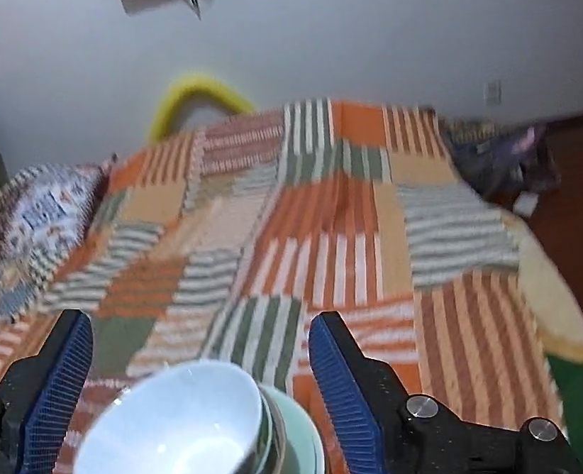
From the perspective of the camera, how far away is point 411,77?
165.0 centimetres

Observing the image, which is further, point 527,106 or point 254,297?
point 527,106

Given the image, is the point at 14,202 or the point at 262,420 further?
the point at 14,202

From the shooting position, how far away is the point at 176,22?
4.673 ft

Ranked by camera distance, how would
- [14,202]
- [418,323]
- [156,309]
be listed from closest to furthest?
1. [418,323]
2. [156,309]
3. [14,202]

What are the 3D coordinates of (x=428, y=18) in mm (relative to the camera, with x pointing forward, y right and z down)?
(1516, 577, -831)

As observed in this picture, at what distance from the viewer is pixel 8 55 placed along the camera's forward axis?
1.370m

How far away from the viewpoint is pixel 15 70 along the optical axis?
55.58 inches

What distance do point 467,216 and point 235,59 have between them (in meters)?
1.262

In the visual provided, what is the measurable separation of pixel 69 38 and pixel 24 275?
42.87 inches

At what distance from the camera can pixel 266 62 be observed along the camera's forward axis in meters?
1.553

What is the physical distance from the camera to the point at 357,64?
1598 mm

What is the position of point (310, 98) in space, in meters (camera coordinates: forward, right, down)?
(1.653, 0.085, -0.530)

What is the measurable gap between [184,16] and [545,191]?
152.3 centimetres

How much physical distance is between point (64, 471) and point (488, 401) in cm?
39.1

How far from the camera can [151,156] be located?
37.62 inches

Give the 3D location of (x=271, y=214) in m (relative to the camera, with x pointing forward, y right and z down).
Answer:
(0.655, -0.029, -0.033)

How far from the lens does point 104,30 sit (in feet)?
4.576

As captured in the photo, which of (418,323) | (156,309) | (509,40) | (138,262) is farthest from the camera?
(509,40)

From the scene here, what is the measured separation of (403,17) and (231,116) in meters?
0.786

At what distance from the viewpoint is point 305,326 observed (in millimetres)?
451

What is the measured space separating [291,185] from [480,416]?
0.503 metres

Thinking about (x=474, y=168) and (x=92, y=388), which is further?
(x=474, y=168)
